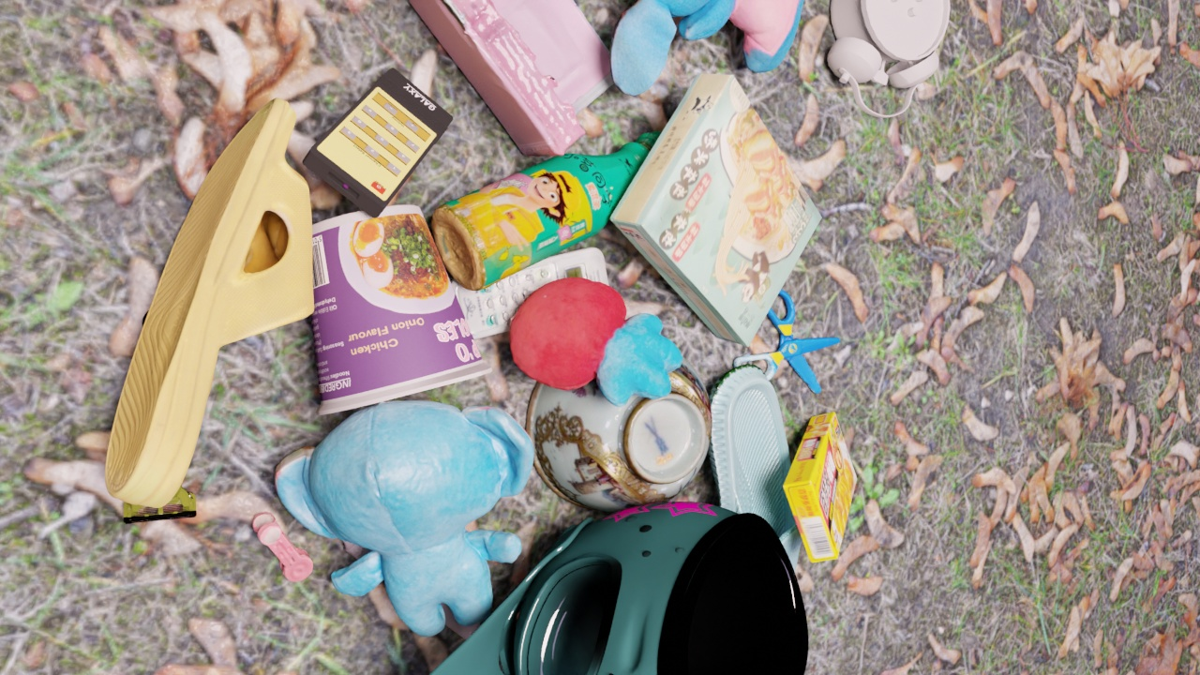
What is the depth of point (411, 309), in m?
0.53
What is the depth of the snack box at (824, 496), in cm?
78.0
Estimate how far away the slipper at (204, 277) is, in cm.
54.8
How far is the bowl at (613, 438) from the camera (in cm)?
70.0
